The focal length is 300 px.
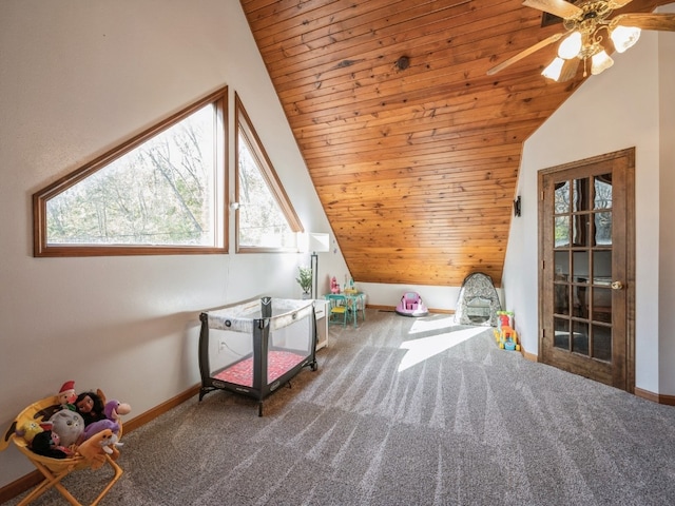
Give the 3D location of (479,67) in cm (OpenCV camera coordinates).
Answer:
(131, -170, 275)

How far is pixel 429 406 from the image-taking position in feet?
7.67

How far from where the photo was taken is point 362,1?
8.44 feet

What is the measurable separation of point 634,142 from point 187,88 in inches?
144

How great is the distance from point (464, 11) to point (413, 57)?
512 millimetres

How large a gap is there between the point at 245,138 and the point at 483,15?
243 centimetres

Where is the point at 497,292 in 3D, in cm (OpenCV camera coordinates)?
(263, 65, 492)

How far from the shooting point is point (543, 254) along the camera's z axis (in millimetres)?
3125

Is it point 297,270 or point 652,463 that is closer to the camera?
point 652,463

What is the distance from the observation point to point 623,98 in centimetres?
246

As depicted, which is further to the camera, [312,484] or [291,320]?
[291,320]

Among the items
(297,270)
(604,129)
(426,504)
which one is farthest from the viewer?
(297,270)

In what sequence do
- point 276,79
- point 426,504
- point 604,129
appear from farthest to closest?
point 276,79, point 604,129, point 426,504

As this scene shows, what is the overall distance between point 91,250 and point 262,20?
267cm

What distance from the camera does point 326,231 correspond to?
192 inches

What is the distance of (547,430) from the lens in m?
2.02

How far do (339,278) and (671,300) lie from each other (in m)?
3.99

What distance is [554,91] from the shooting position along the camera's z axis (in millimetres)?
2787

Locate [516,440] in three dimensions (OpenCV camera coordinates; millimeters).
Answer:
(1147, 1201, 1916)

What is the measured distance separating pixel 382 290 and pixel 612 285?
358 centimetres

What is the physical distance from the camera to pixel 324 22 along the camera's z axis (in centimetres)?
279

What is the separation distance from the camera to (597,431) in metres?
2.00

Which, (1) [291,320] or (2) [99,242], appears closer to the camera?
(2) [99,242]
